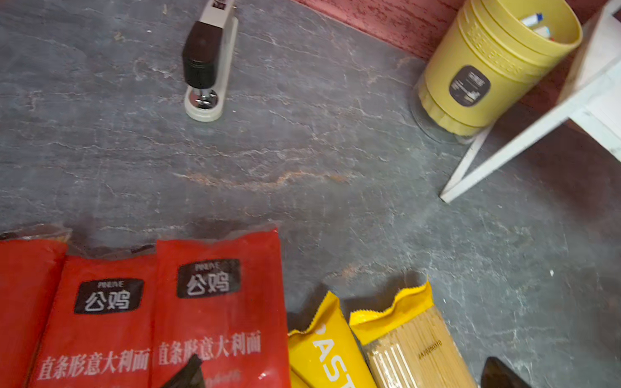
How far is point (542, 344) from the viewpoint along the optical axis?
27.8 centimetres

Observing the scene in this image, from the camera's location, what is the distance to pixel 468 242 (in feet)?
1.040

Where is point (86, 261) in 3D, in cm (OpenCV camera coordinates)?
(-15.7, 4.6, 21.8)

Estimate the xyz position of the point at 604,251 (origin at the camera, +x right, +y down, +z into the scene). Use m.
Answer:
(0.423, 0.077, 0.357)

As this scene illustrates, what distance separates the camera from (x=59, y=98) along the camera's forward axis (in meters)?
0.295

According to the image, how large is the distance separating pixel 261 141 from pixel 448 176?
0.777 ft

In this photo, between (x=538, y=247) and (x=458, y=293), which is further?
(x=538, y=247)

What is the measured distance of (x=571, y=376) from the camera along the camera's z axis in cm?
26.8

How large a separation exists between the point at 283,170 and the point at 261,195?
0.121 feet

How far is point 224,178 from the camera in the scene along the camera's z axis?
0.959ft

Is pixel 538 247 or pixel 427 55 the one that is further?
pixel 427 55

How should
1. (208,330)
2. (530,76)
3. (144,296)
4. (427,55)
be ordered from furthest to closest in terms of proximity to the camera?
(427,55) → (530,76) → (144,296) → (208,330)

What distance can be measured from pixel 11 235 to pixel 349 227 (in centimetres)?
26.0

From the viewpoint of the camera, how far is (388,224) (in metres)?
0.306

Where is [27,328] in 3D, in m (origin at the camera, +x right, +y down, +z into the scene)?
(-0.173, 0.079, 0.192)

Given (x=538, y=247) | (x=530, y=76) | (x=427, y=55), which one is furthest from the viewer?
(x=427, y=55)

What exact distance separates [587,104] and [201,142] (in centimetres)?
33.5

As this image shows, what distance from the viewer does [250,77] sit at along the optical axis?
35.6cm

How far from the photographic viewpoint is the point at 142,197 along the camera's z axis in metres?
0.269

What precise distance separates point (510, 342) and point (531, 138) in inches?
7.90

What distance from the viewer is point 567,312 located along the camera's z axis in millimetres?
302

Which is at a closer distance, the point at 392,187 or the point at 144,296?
the point at 144,296

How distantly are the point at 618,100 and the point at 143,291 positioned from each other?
0.392 metres
